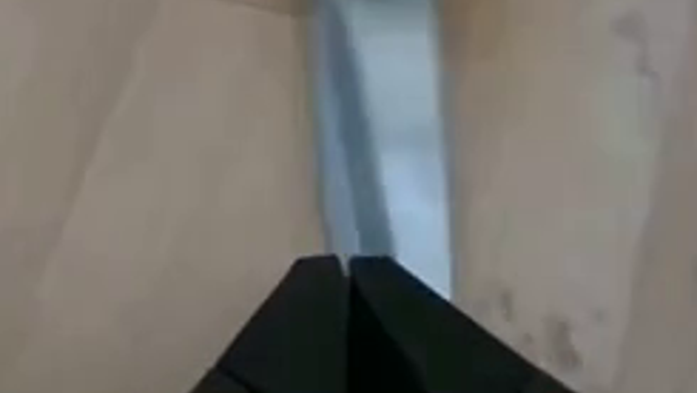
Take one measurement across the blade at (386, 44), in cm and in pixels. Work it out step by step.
Physical size ≈ 1.6 cm
Edge pixels: (315, 49), (440, 41)
Size in pixels = √((440 - 315)² + (49 - 41)²) = 125 px
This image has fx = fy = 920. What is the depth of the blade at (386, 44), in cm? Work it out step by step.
Distance = focal length · physical size / size in pixels = 920 · 1.6 / 125 = 11.8 cm
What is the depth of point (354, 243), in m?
0.110
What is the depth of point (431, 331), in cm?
8.2
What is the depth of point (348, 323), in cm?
8.7
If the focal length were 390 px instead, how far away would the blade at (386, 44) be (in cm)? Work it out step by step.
Distance = focal length · physical size / size in pixels = 390 · 1.6 / 125 = 5.0 cm
